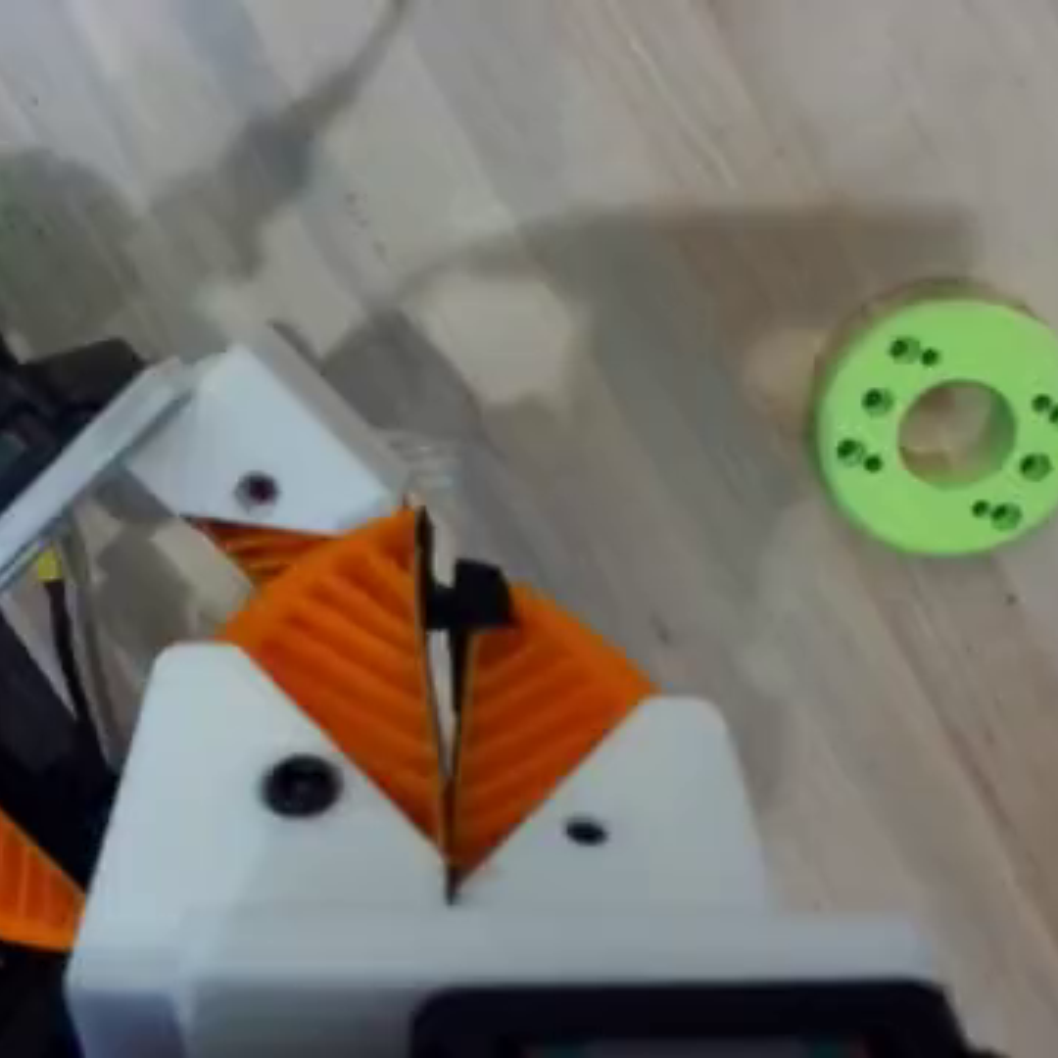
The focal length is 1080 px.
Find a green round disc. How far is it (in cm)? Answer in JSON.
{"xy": [947, 339], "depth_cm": 35.7}
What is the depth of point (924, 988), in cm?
10.1
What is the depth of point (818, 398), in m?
0.378
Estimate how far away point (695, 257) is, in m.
0.380
